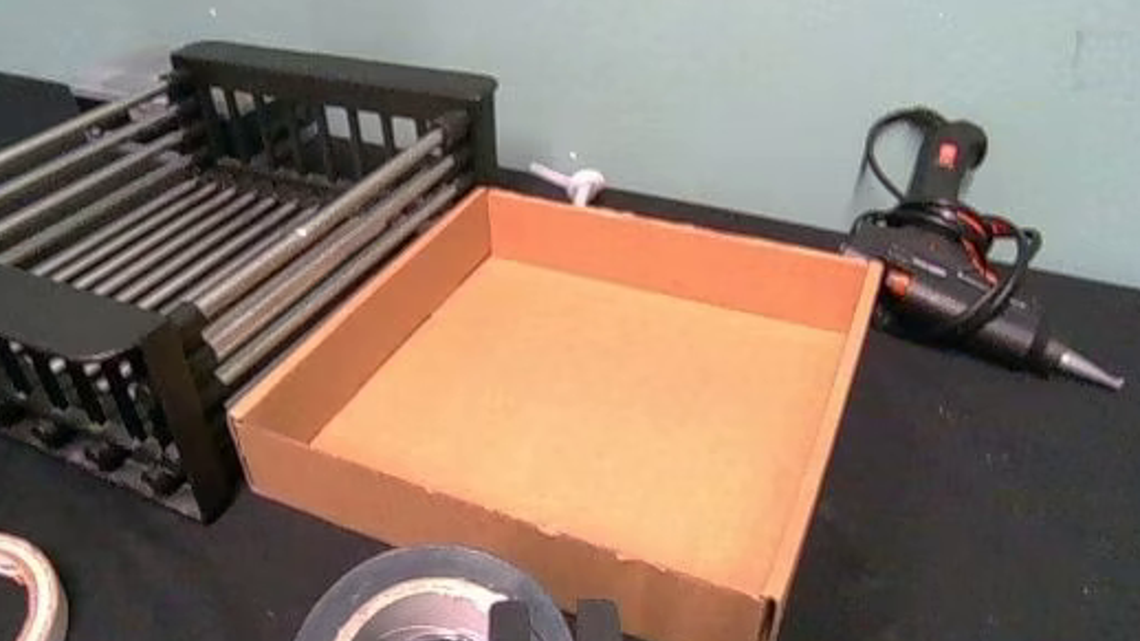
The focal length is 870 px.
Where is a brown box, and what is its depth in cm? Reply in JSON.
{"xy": [584, 393], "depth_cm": 37.2}
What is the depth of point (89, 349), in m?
0.27
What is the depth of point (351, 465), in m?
0.29
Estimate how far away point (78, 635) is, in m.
0.29
